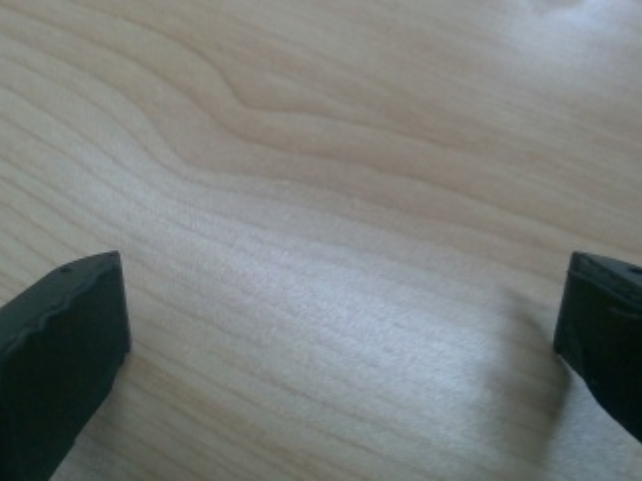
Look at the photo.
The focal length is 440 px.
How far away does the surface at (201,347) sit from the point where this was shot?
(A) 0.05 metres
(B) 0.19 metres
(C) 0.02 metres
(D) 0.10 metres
(D) 0.10 metres
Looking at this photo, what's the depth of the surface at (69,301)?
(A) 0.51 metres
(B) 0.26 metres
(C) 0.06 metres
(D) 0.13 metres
(C) 0.06 metres
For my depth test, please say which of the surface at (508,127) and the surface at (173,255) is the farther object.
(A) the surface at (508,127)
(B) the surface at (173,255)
(A) the surface at (508,127)
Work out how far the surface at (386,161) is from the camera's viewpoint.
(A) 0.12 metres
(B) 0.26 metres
(A) 0.12 metres
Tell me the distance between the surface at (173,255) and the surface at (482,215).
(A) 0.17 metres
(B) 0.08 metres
(B) 0.08 metres
